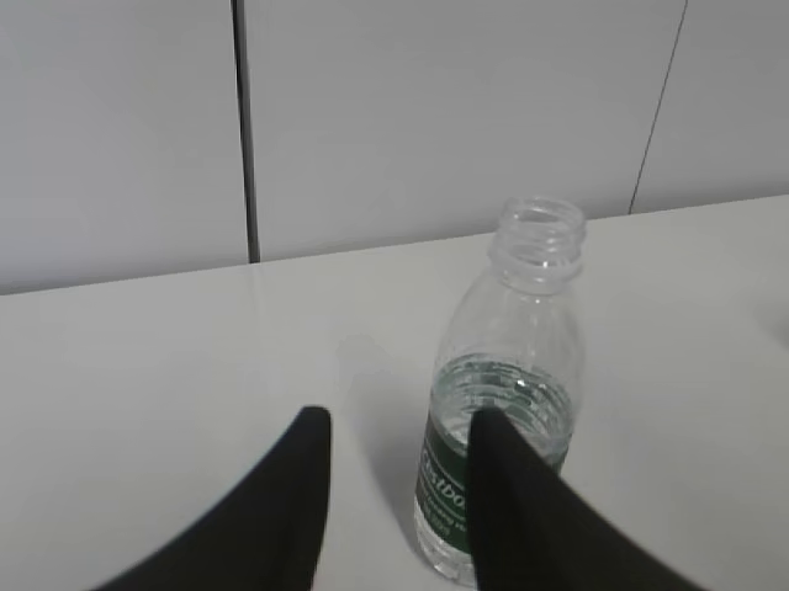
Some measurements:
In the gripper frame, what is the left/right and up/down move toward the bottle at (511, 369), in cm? Shift 4.0 cm right and 4.1 cm down.
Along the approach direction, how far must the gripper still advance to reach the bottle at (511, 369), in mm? The bottle at (511, 369): 97 mm.
